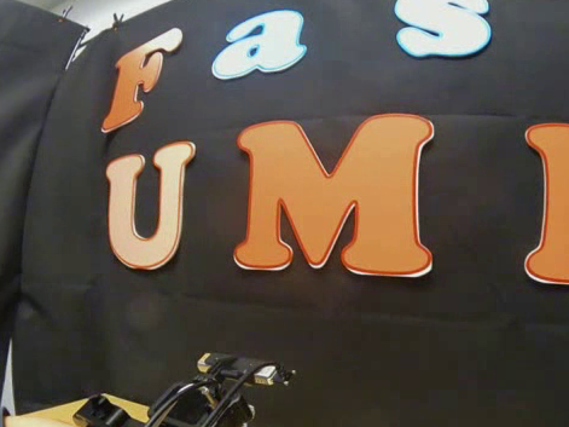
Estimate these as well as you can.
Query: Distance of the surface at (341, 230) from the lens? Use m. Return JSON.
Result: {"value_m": 0.628}
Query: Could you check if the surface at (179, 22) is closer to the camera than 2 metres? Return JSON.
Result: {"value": true}
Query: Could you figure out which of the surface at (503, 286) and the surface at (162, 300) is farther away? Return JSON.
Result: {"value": "surface at (162, 300)"}
